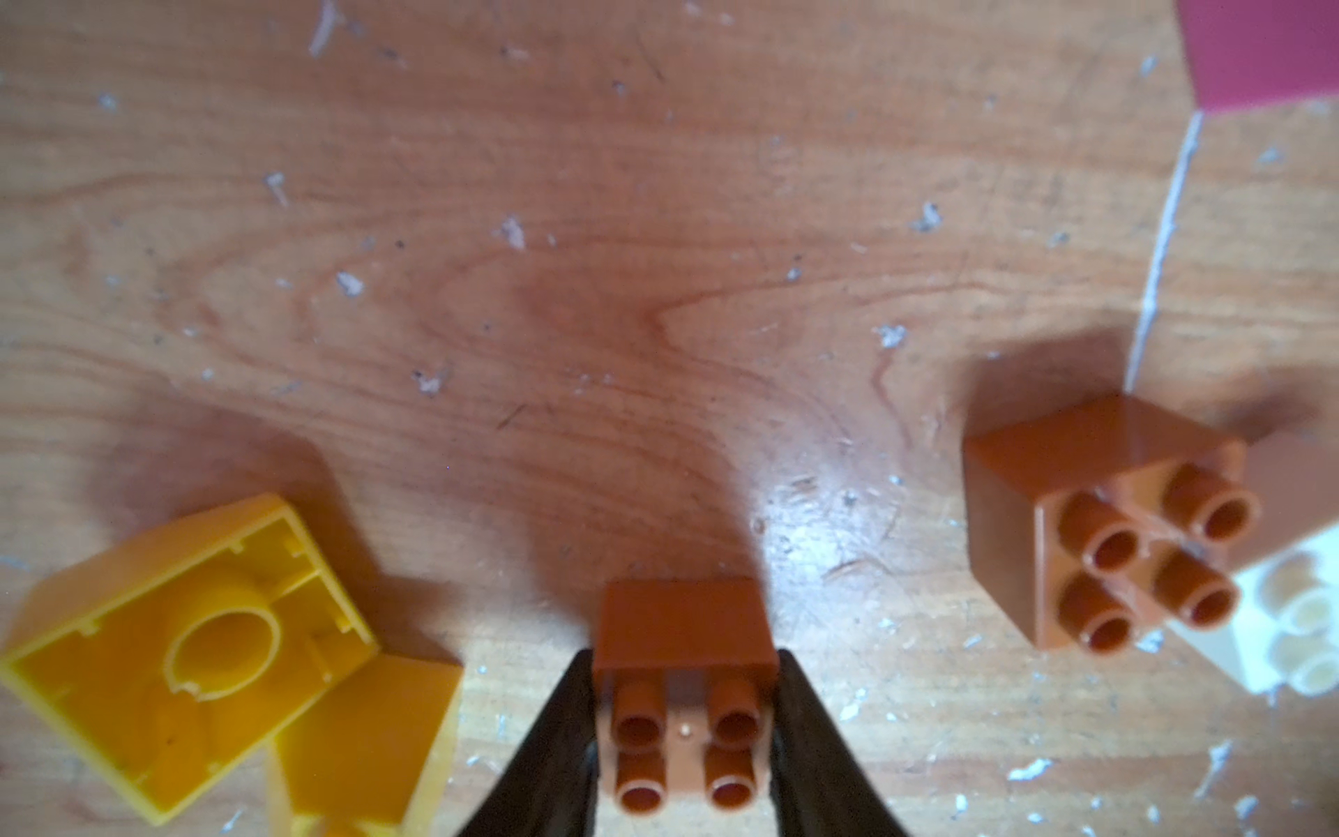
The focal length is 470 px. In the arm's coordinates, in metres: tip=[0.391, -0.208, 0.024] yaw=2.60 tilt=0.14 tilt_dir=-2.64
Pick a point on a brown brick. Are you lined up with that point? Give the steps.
Brown brick: pixel (680, 623)
Going straight down, the gripper lands at: (677, 670)
Offset right in the image ≈ 0.001 m
Offset up in the image ≈ 0.014 m
Image right, in the arm's axes = (cos(yaw), sin(yaw)) = (cos(2.60), sin(2.60)) = (-0.857, 0.516)
Image up, in the arm's axes = (-sin(yaw), cos(yaw)) = (-0.516, -0.857)
Move = offset right × image right + offset up × image up = 0.001 × (-0.857, 0.516) + 0.014 × (-0.516, -0.857) = (-0.008, -0.011) m
Goal = tip + move = (0.391, -0.208) + (-0.008, -0.011) = (0.383, -0.219) m
Length of the move = √((-0.008)² + (-0.011)²) = 0.014 m
Lined up (within 0.02 m)? 0.014 < 0.02, so yes
